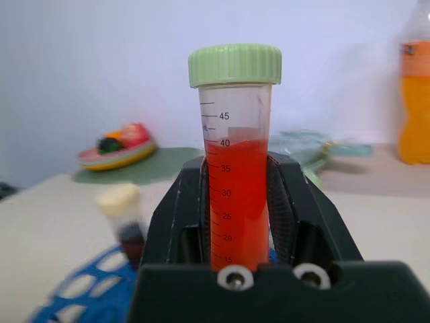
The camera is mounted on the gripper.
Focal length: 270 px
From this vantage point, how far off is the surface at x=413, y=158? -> approx. 40.5 cm
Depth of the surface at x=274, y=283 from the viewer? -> approx. 5.4 cm
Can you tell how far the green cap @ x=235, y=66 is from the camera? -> approx. 7.8 cm
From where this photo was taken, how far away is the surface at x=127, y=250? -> approx. 22.5 cm
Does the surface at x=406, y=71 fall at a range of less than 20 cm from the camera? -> no
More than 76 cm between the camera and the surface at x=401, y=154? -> no
